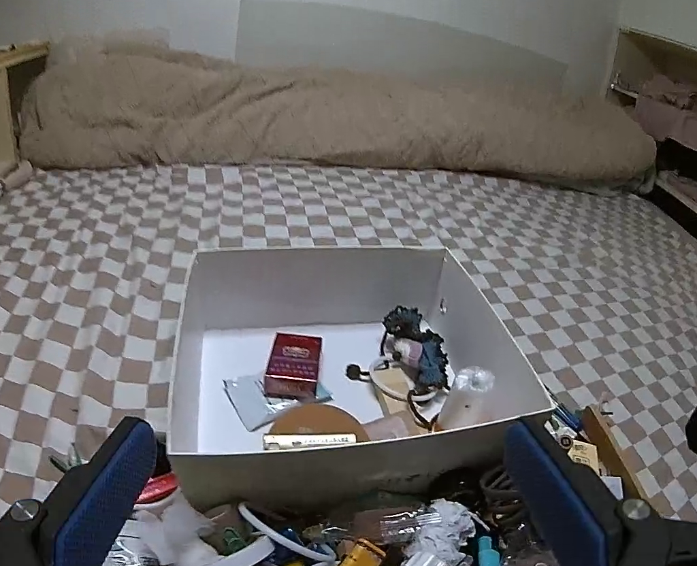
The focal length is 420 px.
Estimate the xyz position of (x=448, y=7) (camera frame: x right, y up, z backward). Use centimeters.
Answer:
(31.9, 85.6, -107.0)

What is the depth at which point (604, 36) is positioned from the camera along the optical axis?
1.15 m

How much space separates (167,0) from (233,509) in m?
1.26

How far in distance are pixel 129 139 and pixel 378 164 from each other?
0.61 metres

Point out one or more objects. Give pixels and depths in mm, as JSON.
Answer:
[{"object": "dark figurine", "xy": [431, 364], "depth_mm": 473}, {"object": "red packet", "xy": [292, 364], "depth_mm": 436}, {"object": "rolled beige duvet", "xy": [330, 121], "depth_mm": 979}, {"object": "white open box", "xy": [330, 464], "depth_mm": 270}]

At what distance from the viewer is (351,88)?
1.03 metres

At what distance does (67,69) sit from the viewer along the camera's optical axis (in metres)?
0.78

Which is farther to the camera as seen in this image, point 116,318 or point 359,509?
point 116,318

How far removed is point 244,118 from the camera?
931 mm

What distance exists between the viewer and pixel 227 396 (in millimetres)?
428

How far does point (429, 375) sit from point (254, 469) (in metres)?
0.25

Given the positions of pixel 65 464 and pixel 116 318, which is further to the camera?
pixel 116 318

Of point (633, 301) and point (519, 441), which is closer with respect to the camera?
point (519, 441)

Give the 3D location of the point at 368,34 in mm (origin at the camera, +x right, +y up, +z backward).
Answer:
(69, 743, -1094)

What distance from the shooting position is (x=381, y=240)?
738 mm

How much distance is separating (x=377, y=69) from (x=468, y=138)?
1.280 ft

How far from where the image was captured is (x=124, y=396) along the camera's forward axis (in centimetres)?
39.8

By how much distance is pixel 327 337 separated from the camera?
0.53 metres
